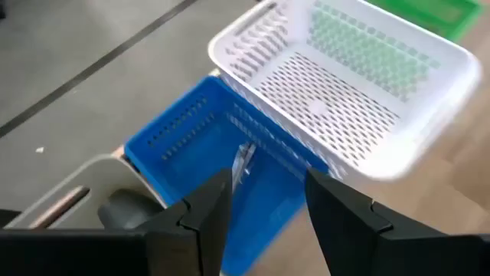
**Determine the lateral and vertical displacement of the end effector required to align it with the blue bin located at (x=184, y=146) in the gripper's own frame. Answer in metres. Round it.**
0.08 m to the left, then 0.05 m down

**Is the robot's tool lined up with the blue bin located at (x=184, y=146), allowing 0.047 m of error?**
no

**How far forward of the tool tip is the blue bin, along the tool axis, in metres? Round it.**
0.16 m

